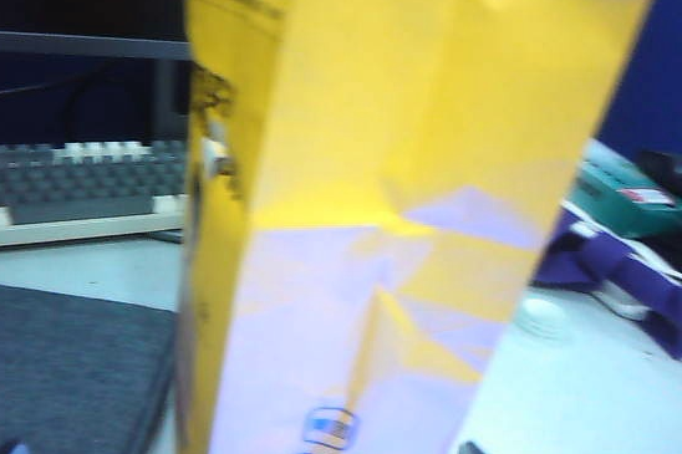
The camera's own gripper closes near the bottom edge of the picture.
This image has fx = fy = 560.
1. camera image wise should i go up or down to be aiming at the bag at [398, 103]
up
